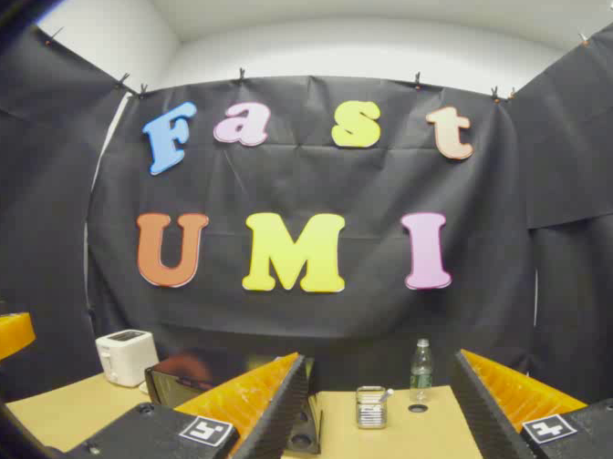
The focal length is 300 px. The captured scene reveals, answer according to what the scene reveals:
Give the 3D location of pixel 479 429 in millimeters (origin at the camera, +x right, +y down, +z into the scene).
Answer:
(63, 92, 75)

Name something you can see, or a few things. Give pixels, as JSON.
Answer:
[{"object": "glass jar", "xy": [370, 406]}]

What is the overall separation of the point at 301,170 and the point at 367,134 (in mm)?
323

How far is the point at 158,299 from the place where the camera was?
1003 mm

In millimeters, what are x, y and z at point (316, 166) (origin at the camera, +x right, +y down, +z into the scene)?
(34, -280, 1123)

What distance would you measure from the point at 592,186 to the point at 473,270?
547 millimetres

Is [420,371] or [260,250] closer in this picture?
[420,371]

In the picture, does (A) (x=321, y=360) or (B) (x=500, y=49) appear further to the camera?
(B) (x=500, y=49)

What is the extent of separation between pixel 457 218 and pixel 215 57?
2215 millimetres

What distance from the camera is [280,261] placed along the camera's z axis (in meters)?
1.016

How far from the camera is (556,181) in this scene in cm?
72.6

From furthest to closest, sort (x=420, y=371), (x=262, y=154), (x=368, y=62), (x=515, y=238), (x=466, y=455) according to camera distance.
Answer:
(x=368, y=62), (x=262, y=154), (x=515, y=238), (x=420, y=371), (x=466, y=455)

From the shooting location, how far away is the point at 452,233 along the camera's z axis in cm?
93.9

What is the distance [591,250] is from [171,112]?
183.7 cm

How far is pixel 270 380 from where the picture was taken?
0.122 meters

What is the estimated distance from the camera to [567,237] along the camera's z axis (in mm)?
660

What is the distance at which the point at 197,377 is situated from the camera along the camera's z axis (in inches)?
19.25

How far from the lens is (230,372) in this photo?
537 millimetres
